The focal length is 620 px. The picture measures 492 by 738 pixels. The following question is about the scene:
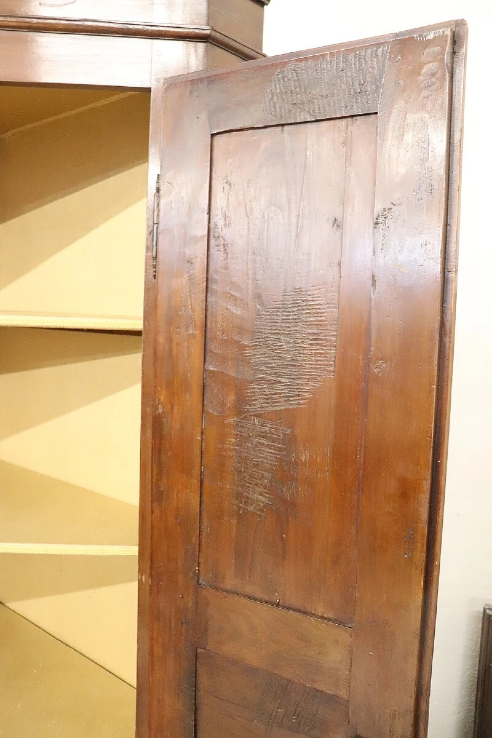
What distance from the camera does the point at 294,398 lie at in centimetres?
102

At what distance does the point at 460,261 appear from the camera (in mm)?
1395

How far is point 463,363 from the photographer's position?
4.65 ft

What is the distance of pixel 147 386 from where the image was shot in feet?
3.83

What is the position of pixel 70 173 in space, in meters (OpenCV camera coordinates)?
(-0.48, -0.54, 1.72)

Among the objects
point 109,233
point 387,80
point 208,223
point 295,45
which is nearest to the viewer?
point 387,80

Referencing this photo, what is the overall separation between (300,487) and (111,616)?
0.94 metres

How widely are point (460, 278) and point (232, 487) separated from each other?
728 mm

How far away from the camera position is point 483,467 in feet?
4.71

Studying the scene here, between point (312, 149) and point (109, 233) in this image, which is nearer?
point (312, 149)

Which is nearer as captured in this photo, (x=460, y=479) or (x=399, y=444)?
(x=399, y=444)

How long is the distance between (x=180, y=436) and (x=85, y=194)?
2.85 feet

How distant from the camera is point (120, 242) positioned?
5.26 feet

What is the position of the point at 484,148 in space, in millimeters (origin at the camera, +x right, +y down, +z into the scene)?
(520, -481, 1361)

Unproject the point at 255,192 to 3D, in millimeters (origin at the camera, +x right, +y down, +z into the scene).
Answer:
(16, -293, 1036)

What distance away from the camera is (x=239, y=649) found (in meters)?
1.09

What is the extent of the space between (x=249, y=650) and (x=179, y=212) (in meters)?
0.77

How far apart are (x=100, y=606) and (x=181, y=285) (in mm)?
1052

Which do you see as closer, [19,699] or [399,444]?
[399,444]

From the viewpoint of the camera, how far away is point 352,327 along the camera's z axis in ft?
3.16

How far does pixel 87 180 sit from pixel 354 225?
38.5 inches

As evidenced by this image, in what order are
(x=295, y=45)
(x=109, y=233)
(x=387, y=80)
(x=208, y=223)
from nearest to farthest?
(x=387, y=80) → (x=208, y=223) → (x=295, y=45) → (x=109, y=233)

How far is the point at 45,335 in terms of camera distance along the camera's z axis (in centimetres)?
181
